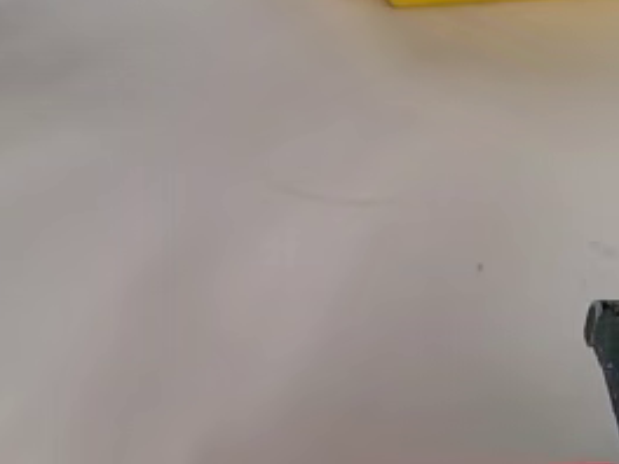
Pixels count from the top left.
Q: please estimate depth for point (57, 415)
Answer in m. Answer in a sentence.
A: Point (57, 415) appears at a camera distance of 0.186 m.
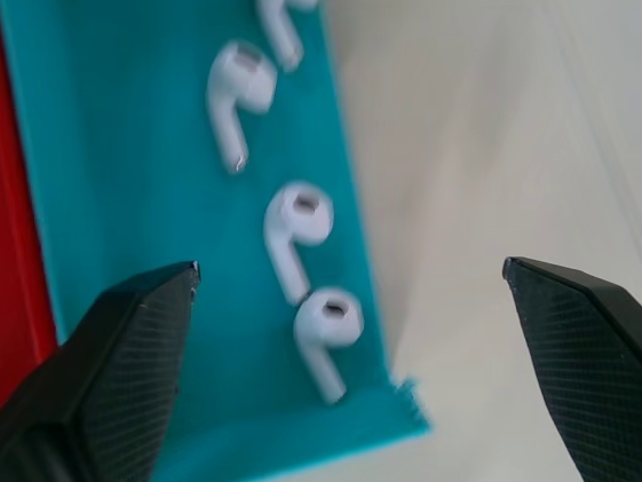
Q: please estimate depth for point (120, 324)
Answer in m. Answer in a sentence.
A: Point (120, 324) appears at a camera distance of 0.067 m.
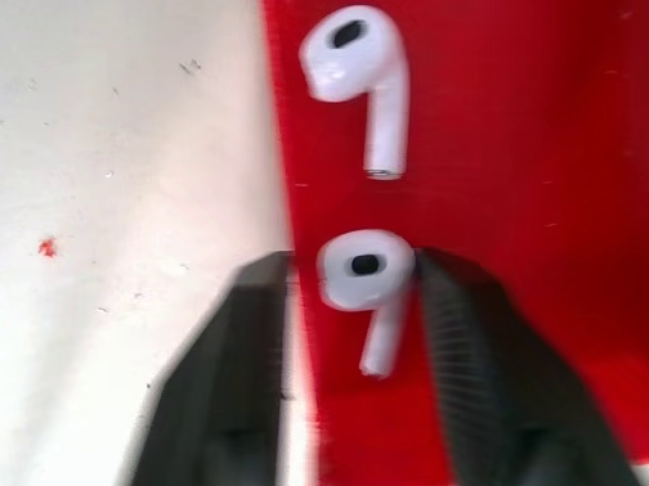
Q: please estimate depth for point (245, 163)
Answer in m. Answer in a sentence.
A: Point (245, 163) appears at a camera distance of 0.111 m.
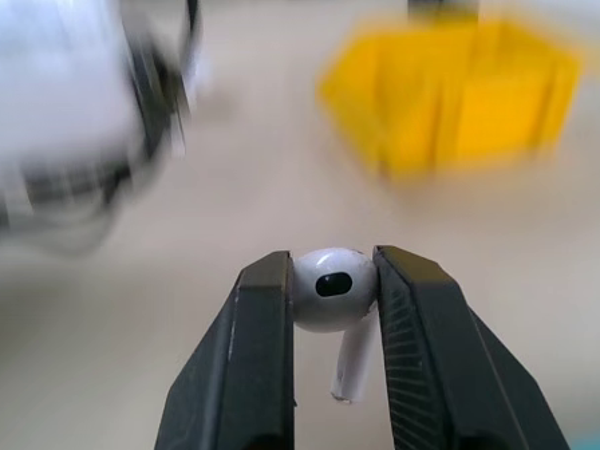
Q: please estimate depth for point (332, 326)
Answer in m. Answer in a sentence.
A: Point (332, 326) appears at a camera distance of 0.101 m.
